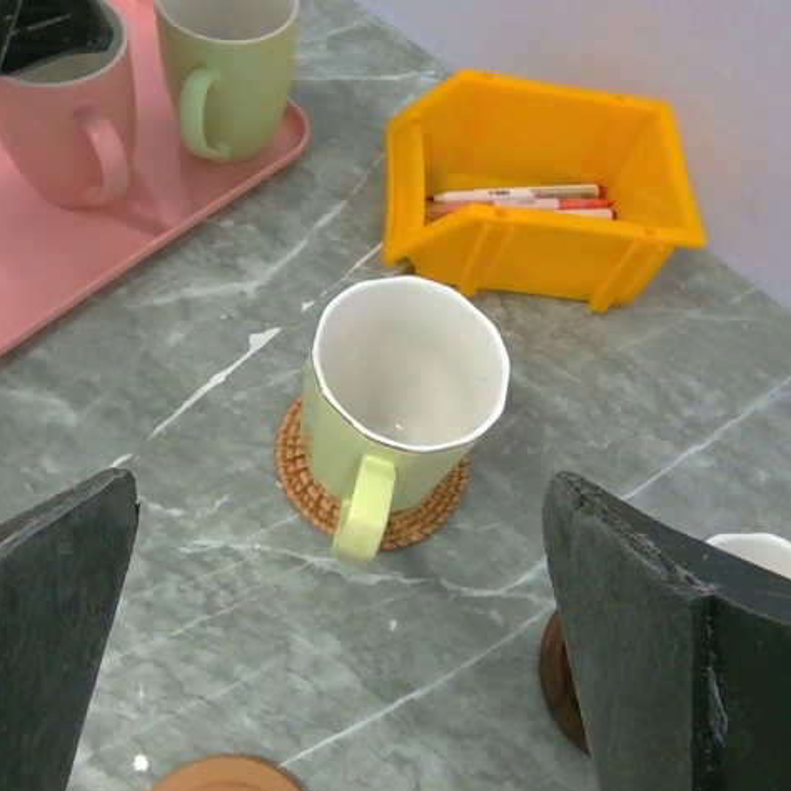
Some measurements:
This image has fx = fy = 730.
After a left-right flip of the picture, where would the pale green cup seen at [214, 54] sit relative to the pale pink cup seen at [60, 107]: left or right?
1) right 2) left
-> 2)
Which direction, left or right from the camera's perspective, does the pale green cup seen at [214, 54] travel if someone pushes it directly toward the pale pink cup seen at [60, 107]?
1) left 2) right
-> 1)
